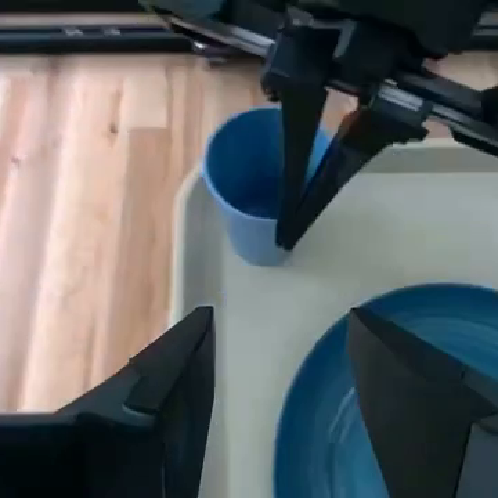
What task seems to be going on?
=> Moving tableware on or off a tray
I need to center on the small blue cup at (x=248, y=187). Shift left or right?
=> left
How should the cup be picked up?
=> Grip it gently by the rim
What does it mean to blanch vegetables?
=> Boil briefly, then cool in ice water
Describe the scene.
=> A blue cup and a blue plate sit on a pale tray, which rests on a wooden surface. One black gripper reaches to the cup, while the dark fingers of another gripper show at the bottom of the view.
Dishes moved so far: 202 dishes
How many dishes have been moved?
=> So far, 202 dishes have been moved.
